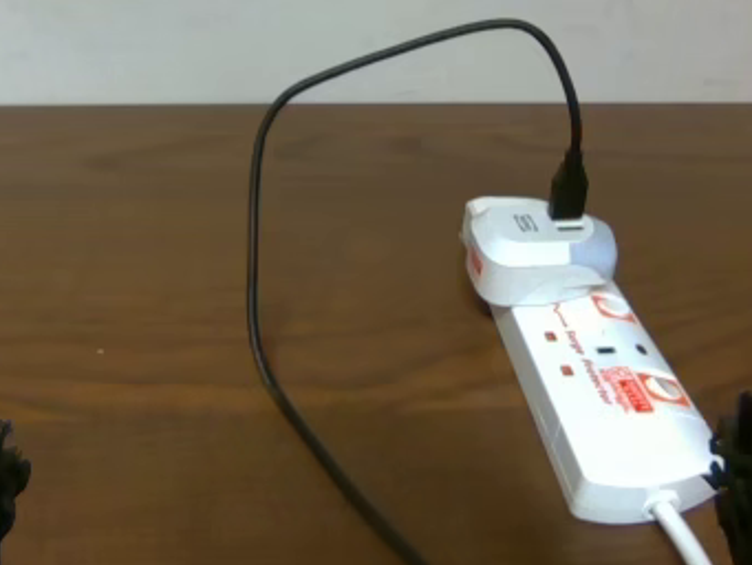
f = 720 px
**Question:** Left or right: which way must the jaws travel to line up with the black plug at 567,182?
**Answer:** In the photo, the black plug at 567,182 is found to the right of the gripper.

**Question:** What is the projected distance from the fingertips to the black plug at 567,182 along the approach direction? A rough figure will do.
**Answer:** Ignoring sideways offset, the black plug at 567,182 is ahead of the fingertips along the gripper's pointing direction by 25 centimeters.

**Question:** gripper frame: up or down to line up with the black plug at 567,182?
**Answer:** In the gripper's own frame, pointing straight at the black plug at 567,182 requires the gripper to move down.

